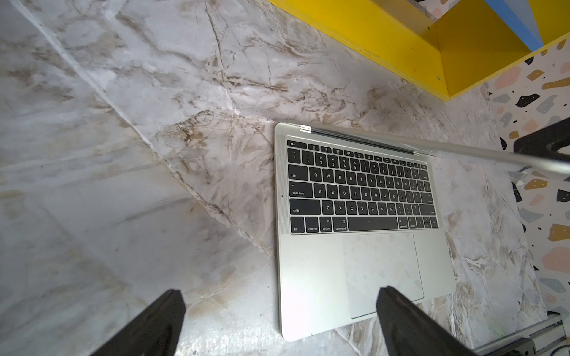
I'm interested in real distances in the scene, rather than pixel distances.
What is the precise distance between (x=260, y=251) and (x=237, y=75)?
0.592 feet

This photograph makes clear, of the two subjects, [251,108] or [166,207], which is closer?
[166,207]

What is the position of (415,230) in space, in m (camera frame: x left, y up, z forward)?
(-0.205, -0.064, 0.306)

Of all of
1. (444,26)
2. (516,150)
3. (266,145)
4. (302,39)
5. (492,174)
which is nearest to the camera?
(266,145)

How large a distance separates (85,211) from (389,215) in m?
0.330

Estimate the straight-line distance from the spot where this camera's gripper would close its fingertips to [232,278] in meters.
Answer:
0.100

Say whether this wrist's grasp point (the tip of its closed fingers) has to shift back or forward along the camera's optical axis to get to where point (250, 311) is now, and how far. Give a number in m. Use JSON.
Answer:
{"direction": "forward", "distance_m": 0.086}

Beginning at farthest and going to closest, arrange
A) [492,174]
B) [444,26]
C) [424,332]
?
[492,174]
[444,26]
[424,332]

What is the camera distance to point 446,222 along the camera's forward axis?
1.153 ft

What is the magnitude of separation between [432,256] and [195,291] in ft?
1.112

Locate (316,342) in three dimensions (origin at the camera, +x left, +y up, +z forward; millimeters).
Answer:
(-35, -149, 203)

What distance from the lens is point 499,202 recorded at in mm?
464

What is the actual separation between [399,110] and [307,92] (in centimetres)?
19.5

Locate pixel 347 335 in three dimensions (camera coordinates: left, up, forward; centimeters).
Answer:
(-7.3, -15.5, 22.0)

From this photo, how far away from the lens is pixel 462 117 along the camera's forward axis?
46.5 centimetres

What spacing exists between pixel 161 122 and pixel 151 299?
138 mm

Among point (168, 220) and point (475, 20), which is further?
point (475, 20)

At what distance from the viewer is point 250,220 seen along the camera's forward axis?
19.8cm

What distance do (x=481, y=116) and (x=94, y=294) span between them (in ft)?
2.589

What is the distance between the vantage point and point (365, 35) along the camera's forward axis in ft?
1.100

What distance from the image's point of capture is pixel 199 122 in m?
0.196

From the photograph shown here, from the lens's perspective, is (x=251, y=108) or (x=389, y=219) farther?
(x=389, y=219)

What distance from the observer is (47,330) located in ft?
0.416

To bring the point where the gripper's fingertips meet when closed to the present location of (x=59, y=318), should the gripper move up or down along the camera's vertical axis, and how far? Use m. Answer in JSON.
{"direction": "down", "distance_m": 0.031}

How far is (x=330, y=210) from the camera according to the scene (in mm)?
240

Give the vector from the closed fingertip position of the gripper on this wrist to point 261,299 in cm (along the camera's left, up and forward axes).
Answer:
(1.9, -4.9, 9.3)

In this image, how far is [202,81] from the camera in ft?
0.673
